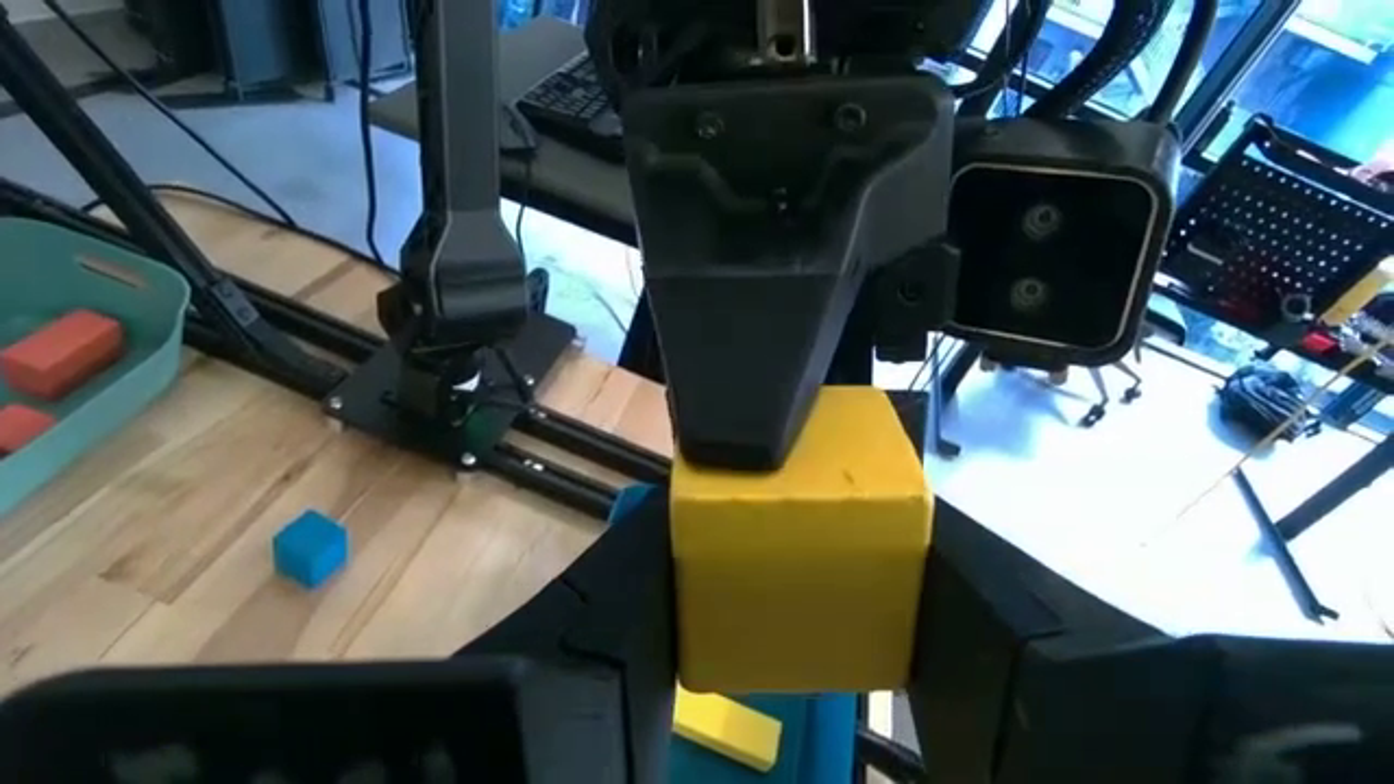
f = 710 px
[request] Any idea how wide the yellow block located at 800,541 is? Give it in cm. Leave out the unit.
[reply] 3.0
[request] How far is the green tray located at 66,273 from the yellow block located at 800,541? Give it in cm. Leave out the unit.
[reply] 62.7
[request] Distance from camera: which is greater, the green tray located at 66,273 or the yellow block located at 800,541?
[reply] green tray
